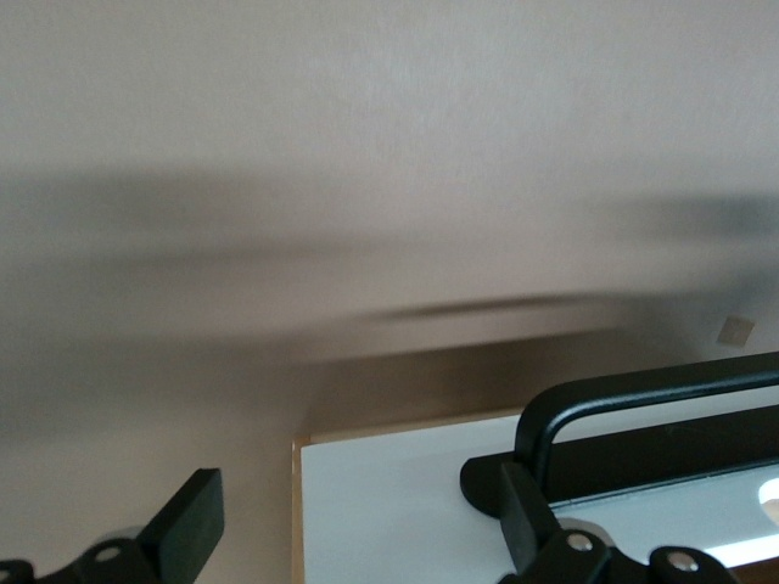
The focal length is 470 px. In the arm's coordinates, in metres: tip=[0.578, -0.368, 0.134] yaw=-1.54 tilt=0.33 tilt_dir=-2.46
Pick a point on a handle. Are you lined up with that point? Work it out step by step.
Handle: pixel (657, 396)
Where the gripper would land: (328, 319)
Offset right in the picture: about 0.125 m
Offset up in the picture: about 0.006 m (measured parallel to the ground, though from here the point appears below the landing spot)
Picture right, in the arm's axes = (cos(yaw), sin(yaw)) = (cos(-1.54), sin(-1.54)) = (0.031, -1.000)
Picture up, in the arm's axes = (-sin(yaw), cos(yaw)) = (1.000, 0.031)
Move = offset right * picture right + offset up * picture up = 0.125 * (0.031, -1.000) + 0.006 * (1.000, 0.031) = (0.010, -0.125) m
Goal = tip + move = (0.578, -0.368) + (0.010, -0.125) = (0.588, -0.493) m
Length of the move = sqrt(0.010^2 + (-0.125)^2) = 0.125 m
Lined up (within 0.02 m)? 0.125 >= 0.02, so no
